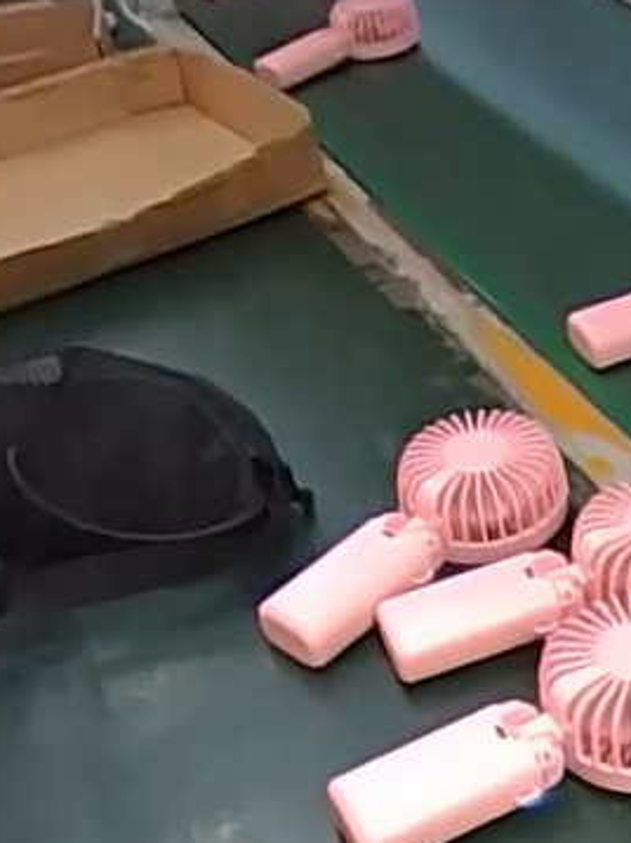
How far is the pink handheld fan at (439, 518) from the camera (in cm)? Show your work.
Opposite edges: (258, 613), (558, 446)
Actual size ≈ 17.3 cm
Size in pixels = √((558 - 258)² + (613 - 446)²) = 343 px
Focal length ≈ 1330 px
Depth = focal length × actual size / size in pixels = 1330 × 17.3 / 343 = 67.1 cm
